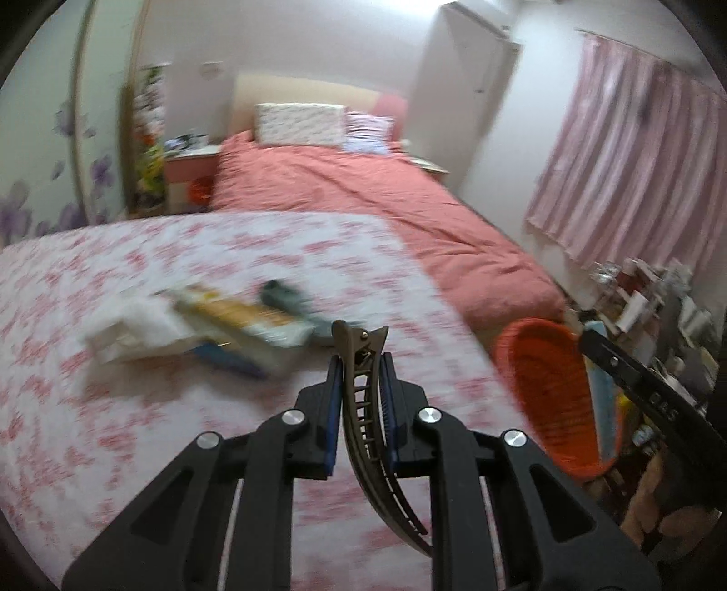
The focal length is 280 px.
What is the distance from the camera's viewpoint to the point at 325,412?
0.080m

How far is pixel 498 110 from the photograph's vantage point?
2298mm

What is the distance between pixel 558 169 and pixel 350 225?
2.488 metres

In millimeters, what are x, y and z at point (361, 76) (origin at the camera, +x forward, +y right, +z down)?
(1792, -9, -1832)

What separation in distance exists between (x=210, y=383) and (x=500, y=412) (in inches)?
11.11

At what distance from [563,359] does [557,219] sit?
2262mm

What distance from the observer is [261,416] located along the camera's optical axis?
7.84 inches

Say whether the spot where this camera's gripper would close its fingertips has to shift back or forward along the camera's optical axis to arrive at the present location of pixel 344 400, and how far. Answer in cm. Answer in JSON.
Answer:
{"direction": "back", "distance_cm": 3.3}

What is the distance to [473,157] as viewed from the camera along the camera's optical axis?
2.765 meters

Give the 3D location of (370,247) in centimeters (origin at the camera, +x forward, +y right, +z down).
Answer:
(43.0, 1.2, -7.7)

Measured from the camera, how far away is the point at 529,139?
6.890 feet

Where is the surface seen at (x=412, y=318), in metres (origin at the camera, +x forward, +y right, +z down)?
(0.330, 0.060, 0.026)

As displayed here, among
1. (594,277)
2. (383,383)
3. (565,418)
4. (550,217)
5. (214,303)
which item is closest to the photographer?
(383,383)

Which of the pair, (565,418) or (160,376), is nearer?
(160,376)

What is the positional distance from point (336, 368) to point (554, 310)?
1328 millimetres

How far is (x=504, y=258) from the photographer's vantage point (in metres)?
1.140

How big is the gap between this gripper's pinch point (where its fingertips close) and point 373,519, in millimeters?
130

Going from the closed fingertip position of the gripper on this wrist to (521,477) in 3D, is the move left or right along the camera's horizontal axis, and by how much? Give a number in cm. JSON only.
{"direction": "right", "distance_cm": 4.0}

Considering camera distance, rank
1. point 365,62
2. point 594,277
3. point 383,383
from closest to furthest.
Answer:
point 383,383 → point 594,277 → point 365,62

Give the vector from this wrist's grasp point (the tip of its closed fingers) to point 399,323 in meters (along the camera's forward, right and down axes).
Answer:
(0.188, 0.043, -0.004)

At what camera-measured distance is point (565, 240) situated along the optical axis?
6.439 feet

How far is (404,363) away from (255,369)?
0.146 m

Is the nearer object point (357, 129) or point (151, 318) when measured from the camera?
point (151, 318)

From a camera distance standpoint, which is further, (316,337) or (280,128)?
(280,128)

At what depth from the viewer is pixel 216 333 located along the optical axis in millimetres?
208

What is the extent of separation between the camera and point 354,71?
1.744 metres

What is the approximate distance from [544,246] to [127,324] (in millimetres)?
2857
